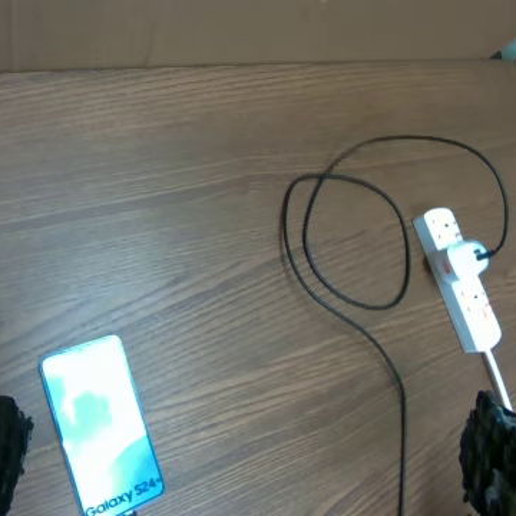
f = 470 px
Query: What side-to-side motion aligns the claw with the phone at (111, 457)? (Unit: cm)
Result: left: 13.0 centimeters
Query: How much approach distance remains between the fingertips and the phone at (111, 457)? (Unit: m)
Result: about 0.235 meters
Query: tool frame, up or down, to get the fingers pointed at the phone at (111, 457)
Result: down
